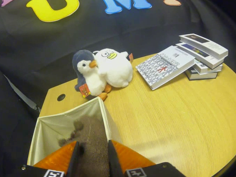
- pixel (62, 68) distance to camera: 70.6 centimeters
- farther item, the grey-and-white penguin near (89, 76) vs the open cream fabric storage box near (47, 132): the grey-and-white penguin
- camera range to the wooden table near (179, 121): 32.2 centimeters
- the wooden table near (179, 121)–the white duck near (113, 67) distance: 32.9 centimeters
